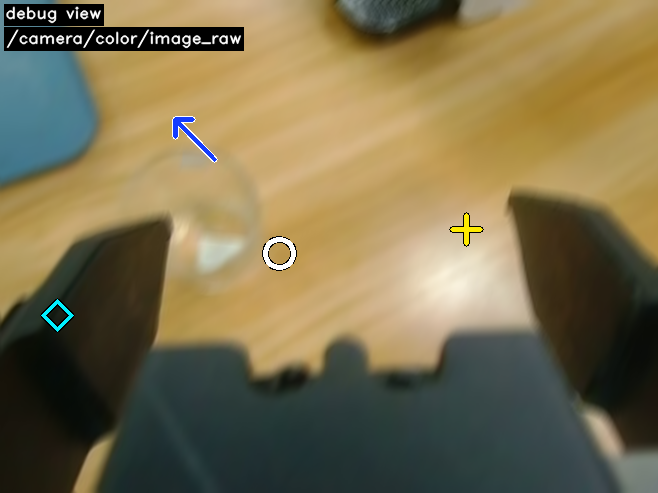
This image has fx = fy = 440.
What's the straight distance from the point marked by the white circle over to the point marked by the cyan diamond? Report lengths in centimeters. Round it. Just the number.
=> 24
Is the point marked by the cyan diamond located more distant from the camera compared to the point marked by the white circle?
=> No
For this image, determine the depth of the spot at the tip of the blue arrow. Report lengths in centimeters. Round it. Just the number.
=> 33
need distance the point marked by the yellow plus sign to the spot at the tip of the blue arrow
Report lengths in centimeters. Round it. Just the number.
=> 24
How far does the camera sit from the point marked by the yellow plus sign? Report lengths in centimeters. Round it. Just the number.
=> 34
